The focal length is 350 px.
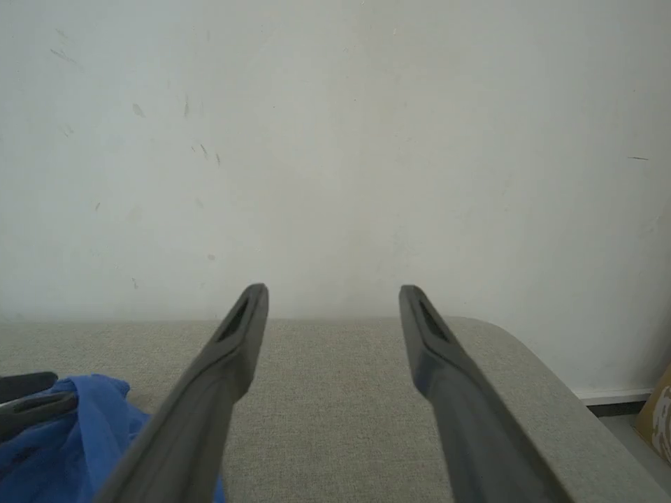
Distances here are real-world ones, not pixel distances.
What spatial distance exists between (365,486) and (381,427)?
54mm

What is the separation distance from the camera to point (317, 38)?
1.398ft

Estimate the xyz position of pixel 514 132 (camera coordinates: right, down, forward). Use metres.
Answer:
(0.252, -0.168, 0.486)

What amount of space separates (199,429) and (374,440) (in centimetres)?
25.2

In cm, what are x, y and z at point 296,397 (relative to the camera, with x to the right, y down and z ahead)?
(-3.7, 13.5, 31.9)

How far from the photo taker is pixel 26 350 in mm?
371

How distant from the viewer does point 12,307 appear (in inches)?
21.42

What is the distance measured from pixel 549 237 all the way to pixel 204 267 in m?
0.553

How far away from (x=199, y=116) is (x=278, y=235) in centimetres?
19.4

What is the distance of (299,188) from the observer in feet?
1.635

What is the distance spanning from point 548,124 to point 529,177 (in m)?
0.075

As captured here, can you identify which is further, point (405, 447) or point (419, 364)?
point (405, 447)

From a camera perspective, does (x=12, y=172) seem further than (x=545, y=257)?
No

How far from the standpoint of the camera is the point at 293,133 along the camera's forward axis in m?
0.468

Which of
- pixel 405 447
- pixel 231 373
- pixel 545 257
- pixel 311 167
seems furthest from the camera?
pixel 545 257

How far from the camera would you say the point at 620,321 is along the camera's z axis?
0.642 m

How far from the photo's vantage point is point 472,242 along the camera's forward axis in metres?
0.552

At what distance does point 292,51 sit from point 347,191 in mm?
193

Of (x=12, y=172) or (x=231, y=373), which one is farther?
(x=12, y=172)

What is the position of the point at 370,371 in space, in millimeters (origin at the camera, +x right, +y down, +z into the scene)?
(36, 124, 360)

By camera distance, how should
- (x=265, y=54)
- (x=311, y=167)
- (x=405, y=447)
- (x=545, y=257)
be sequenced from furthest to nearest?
1. (x=545, y=257)
2. (x=311, y=167)
3. (x=265, y=54)
4. (x=405, y=447)

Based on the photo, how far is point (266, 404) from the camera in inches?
12.18

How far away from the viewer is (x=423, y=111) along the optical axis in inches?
18.42
